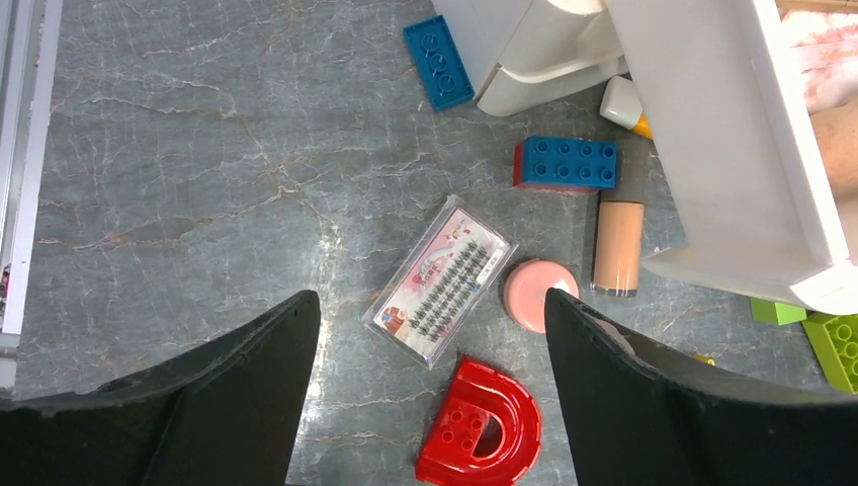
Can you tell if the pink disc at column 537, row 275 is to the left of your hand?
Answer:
no
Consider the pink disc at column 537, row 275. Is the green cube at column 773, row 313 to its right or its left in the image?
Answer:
right
